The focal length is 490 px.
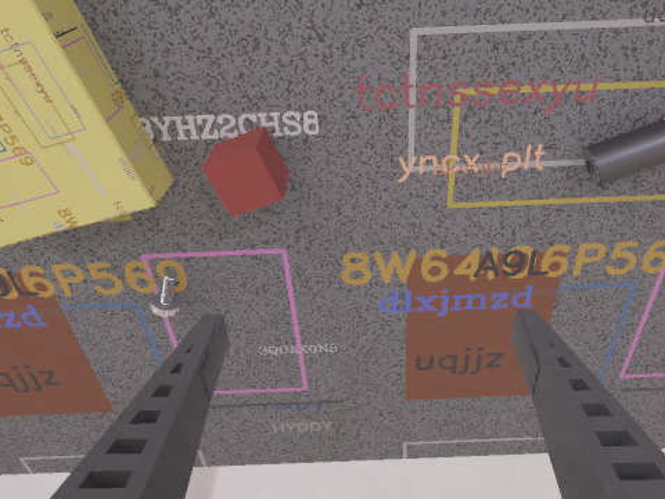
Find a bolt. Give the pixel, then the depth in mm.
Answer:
[166, 298], 263 mm

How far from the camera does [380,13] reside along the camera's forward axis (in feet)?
0.62

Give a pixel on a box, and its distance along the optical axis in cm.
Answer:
(31,121), 19.3 cm

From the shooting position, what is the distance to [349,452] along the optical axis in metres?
0.35

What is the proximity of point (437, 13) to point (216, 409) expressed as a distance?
0.879 ft

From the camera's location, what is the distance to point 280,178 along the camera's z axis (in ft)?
0.70

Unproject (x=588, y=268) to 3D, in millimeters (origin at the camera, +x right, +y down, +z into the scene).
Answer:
(136, 10, 254)

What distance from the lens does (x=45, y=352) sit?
303 millimetres

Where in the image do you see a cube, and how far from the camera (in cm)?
(247, 172), 20.3 cm

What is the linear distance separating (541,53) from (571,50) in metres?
0.01

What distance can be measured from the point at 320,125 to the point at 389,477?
1613mm

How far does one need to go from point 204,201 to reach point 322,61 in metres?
0.09

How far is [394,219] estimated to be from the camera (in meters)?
0.24

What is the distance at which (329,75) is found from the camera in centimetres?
20.3

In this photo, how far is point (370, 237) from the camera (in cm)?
24.8

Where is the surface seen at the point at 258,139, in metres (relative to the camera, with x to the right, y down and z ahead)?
(-0.030, -0.045, 0.205)

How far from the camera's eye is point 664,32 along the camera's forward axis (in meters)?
0.19
